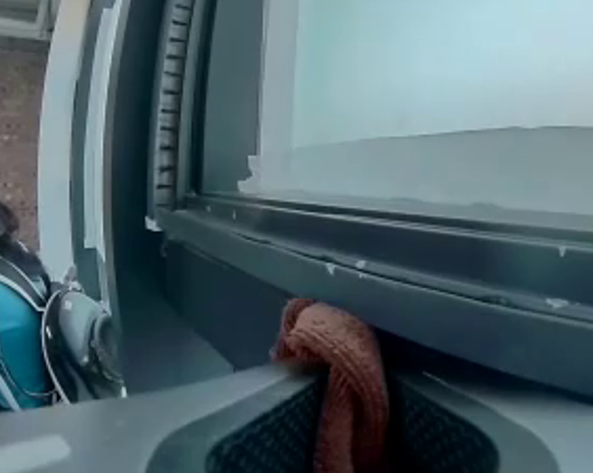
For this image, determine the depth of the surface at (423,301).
About 74 mm.
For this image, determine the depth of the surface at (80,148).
About 1638 mm.
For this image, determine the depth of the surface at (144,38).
About 241 mm.
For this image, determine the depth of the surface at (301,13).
About 225 mm.
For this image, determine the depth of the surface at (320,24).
About 210 mm.
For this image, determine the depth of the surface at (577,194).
About 100 mm.
